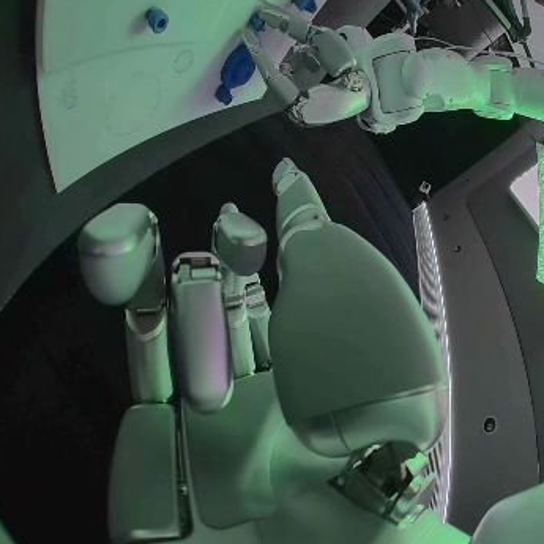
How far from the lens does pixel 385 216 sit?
179.2 centimetres

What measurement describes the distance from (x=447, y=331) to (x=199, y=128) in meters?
2.201

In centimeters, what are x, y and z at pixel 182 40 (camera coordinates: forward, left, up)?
(14.4, 9.1, 17.3)

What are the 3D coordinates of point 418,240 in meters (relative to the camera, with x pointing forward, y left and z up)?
(2.263, -1.839, 0.284)

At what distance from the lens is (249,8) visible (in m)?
0.166

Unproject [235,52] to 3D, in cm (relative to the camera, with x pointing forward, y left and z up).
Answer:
(21.5, 5.3, 22.6)

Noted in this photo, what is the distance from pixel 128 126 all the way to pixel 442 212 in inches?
121.23

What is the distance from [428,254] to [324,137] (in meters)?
1.713

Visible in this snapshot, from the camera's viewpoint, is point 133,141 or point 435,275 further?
point 435,275

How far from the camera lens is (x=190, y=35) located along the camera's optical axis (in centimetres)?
14.6

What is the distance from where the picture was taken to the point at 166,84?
6.98 inches

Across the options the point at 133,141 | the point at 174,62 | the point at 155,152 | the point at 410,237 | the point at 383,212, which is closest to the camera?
the point at 174,62

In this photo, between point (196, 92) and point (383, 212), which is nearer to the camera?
point (196, 92)

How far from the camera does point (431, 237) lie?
2132 mm

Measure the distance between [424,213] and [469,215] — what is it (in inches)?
25.67

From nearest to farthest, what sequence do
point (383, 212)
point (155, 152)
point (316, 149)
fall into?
point (155, 152) < point (316, 149) < point (383, 212)

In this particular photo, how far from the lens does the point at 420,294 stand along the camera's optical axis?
1.875m

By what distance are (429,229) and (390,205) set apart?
0.779 m

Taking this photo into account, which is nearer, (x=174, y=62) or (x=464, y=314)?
(x=174, y=62)

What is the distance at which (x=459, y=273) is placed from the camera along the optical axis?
1.637m

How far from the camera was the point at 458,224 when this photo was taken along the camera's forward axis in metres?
1.858

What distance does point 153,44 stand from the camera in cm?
12.6

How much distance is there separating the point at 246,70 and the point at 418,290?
2.314 metres
